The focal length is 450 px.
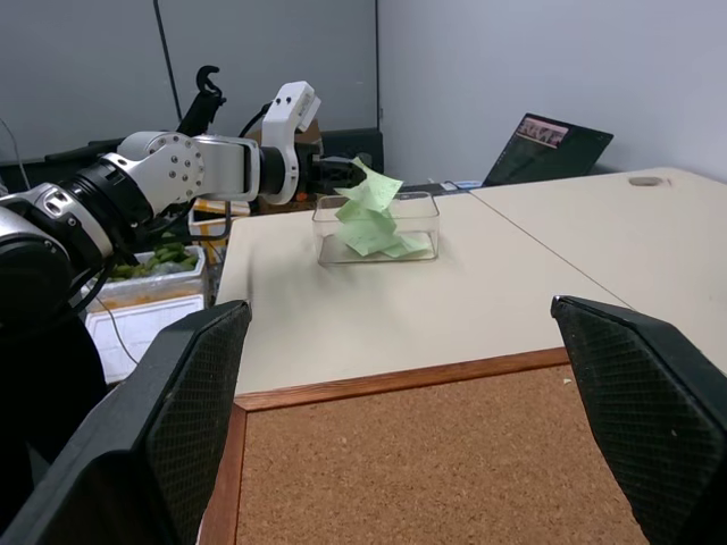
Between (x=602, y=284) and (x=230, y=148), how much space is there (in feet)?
1.457

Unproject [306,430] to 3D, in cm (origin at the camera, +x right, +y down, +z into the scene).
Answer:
(-3.7, 11.9, 33.2)

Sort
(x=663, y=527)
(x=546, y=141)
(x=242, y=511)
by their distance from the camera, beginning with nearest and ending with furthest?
(x=663, y=527) < (x=242, y=511) < (x=546, y=141)

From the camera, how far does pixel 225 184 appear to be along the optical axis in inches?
17.23

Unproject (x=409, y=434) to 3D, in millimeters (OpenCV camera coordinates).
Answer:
(39, 119, 325)

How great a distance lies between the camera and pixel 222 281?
55.6 centimetres

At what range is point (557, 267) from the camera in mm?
562

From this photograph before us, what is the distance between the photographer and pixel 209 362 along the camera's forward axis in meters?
0.076

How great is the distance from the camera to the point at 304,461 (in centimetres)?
30.8

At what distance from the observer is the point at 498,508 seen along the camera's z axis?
0.883 feet

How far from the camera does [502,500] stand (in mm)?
274

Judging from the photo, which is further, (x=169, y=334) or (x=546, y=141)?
(x=546, y=141)

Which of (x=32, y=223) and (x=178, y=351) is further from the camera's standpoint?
(x=32, y=223)

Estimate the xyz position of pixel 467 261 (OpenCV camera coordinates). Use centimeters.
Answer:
(14.7, -1.3, 58.9)

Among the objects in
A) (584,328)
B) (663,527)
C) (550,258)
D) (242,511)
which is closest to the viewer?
(663,527)

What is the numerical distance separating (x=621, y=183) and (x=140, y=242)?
86.7 cm

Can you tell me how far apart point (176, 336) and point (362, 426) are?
0.922ft

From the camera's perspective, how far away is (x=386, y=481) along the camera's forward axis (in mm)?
291

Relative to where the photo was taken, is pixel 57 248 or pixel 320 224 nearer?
pixel 57 248

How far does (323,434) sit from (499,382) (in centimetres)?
15.1

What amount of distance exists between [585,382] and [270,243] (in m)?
0.601

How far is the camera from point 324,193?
0.562m

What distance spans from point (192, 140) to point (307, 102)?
0.483 feet
